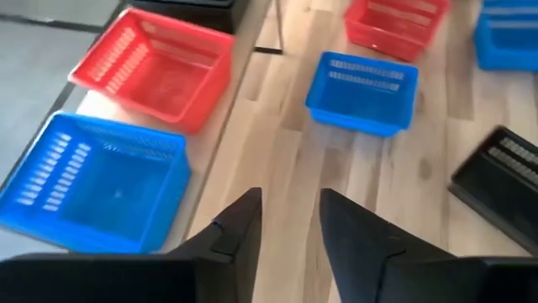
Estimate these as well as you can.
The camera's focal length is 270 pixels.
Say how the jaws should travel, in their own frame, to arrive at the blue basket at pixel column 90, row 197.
20.9 cm to the left, 9.0 cm down, 16.4 cm forward
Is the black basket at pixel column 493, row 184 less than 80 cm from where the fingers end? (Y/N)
Y
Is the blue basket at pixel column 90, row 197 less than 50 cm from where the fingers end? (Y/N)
Y
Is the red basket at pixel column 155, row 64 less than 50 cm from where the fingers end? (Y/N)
Y
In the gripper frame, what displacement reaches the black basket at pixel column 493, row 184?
31.2 cm to the right, 12.0 cm down, 25.7 cm forward
